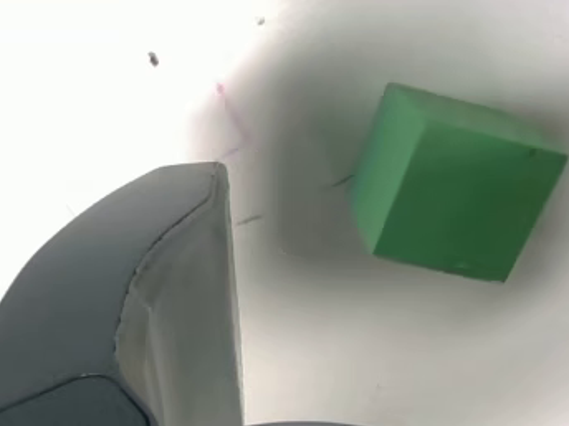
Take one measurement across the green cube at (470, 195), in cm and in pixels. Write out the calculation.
Real size: about 5.1 cm
Endpoints: (362, 153), (535, 221)
Apparent size = sqrt((535 - 362)^2 + (221 - 153)^2) = 186 px
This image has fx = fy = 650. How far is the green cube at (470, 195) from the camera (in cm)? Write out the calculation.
Distance = focal length * real size / apparent size = 650 * 5.1 / 186 = 17.8 cm
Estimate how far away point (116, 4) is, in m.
0.182
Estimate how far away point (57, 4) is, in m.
0.182
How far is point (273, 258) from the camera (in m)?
0.219
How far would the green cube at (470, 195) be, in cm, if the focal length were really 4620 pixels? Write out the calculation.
Distance = focal length * real size / apparent size = 4620 * 5.1 / 186 = 126.7 cm
